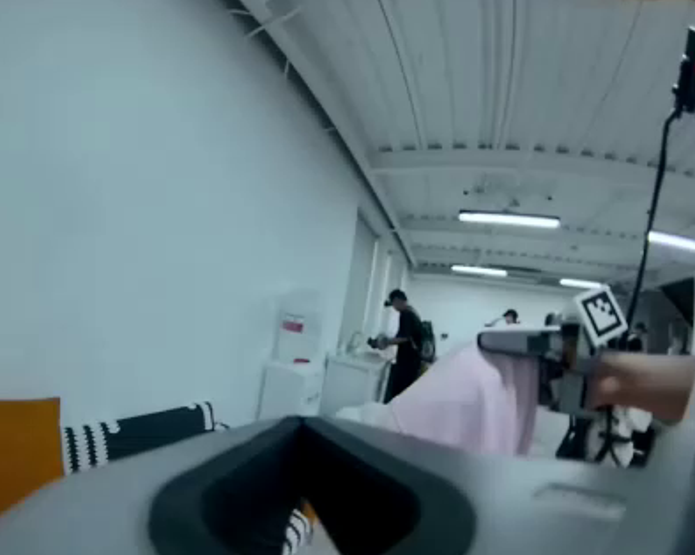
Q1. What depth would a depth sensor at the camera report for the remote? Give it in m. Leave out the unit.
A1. remote not found

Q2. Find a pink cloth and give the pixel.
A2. [473, 395]

